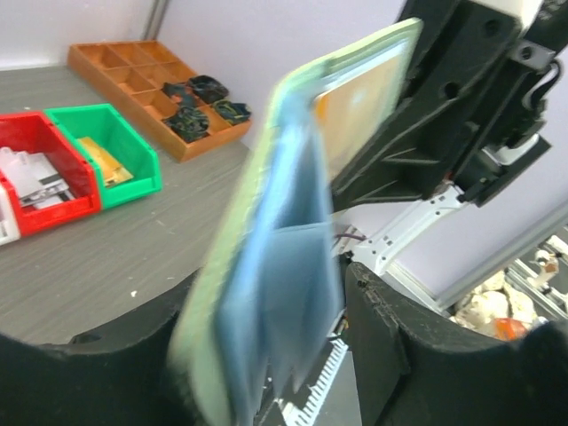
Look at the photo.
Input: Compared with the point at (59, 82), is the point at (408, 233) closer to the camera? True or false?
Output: true
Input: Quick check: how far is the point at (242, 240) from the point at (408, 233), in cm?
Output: ~55.6 cm
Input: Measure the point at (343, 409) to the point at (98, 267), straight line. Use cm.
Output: ~44.1 cm
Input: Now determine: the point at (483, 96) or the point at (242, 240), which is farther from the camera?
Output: the point at (483, 96)
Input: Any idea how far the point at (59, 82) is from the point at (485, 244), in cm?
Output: ~98.4 cm
